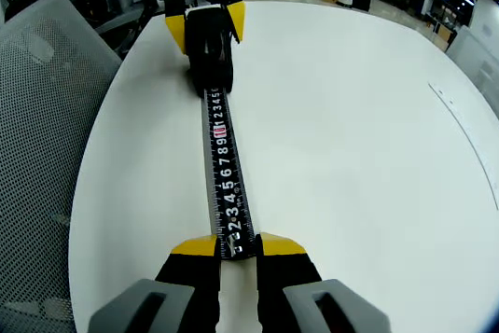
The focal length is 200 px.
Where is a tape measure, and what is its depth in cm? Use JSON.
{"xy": [232, 225], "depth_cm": 11.9}
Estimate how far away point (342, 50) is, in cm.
28.7
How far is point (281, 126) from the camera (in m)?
0.19
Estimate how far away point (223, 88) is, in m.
0.20
